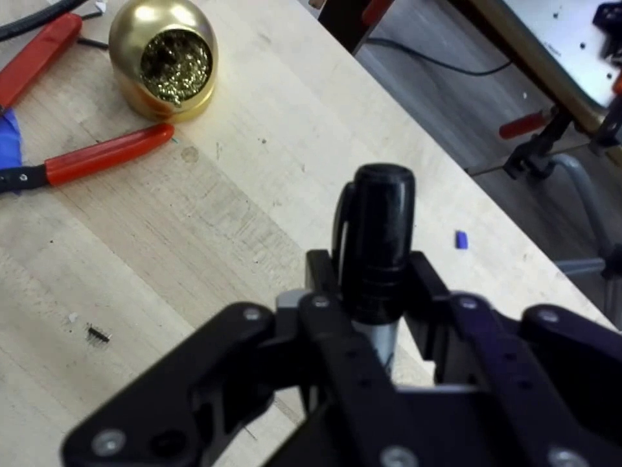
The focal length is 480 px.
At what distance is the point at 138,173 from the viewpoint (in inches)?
12.79

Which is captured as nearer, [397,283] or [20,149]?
[397,283]

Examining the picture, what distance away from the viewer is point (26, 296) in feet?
0.989

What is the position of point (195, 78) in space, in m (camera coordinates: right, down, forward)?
(-0.072, -0.097, 0.293)

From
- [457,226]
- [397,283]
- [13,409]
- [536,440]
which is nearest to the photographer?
[536,440]

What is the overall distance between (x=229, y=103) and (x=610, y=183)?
5.029 feet

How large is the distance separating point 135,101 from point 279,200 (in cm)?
11.8

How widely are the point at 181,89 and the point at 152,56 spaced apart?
2.7cm

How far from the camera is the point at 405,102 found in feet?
4.642

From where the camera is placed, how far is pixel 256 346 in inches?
4.52

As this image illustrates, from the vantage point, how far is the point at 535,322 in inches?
4.88

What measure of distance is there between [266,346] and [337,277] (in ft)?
0.153

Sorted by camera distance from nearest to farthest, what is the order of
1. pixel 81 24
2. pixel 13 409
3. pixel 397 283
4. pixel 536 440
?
pixel 536 440 → pixel 397 283 → pixel 13 409 → pixel 81 24

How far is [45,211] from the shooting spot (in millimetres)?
308

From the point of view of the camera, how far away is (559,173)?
149.9cm

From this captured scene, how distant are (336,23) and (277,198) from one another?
1.302ft

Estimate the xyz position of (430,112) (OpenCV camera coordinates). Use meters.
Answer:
(0.351, -0.357, 1.431)

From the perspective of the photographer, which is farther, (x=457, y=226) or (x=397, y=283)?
(x=457, y=226)

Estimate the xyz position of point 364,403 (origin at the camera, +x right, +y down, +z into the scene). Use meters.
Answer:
(0.009, 0.030, 0.083)

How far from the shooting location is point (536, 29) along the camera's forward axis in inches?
18.50

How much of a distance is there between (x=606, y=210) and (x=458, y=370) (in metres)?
1.640

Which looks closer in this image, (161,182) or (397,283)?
(397,283)

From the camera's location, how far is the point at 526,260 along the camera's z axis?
0.389m
